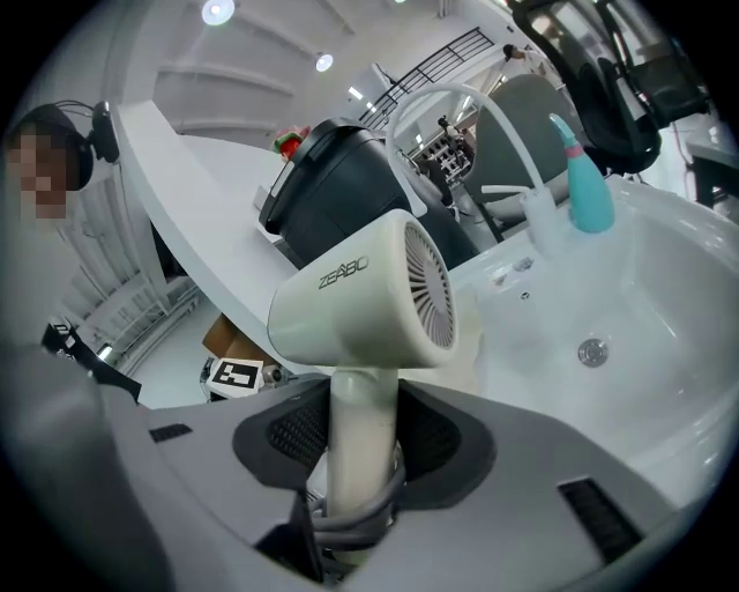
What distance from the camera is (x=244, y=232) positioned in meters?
0.522

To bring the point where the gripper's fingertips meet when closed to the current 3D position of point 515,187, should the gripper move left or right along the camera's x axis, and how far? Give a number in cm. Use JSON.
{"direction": "right", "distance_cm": 23.9}

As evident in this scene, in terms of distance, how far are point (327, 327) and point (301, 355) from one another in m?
0.038

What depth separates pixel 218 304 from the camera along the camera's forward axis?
515 mm

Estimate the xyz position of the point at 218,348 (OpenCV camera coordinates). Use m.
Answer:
(-1.243, 0.461, 1.156)

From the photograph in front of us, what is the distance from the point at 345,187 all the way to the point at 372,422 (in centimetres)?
56.2

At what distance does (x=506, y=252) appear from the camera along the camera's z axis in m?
0.305

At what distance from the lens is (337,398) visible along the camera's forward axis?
89mm

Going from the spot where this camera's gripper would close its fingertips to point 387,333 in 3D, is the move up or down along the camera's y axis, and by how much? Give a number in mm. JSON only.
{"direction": "up", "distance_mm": 38}

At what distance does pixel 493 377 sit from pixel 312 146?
688 mm

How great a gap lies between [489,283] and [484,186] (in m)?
0.186

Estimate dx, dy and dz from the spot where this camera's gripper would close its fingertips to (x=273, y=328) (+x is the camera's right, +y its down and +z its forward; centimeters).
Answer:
(-5.8, -2.9, 0.2)

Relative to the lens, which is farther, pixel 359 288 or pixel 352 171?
pixel 352 171

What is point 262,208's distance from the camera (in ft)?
1.692

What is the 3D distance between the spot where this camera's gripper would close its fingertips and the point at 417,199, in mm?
317

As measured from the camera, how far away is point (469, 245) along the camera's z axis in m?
0.531

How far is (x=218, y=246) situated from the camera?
43.9cm

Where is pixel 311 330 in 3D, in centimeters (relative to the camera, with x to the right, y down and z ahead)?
(-2.9, 1.9, 8.5)

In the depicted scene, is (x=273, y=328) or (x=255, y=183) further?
(x=255, y=183)

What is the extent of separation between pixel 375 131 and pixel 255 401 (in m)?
0.711

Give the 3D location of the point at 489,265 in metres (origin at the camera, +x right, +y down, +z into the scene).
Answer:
(0.259, -0.060, 0.327)

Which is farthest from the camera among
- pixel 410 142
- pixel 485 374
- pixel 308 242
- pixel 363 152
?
pixel 410 142

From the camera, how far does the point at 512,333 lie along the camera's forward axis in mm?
274

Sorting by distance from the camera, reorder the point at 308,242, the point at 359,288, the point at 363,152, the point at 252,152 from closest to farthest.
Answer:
the point at 359,288, the point at 363,152, the point at 308,242, the point at 252,152

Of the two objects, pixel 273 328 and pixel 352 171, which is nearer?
pixel 273 328

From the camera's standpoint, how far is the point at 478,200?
1.739 ft

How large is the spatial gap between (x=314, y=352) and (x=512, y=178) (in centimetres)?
61.2
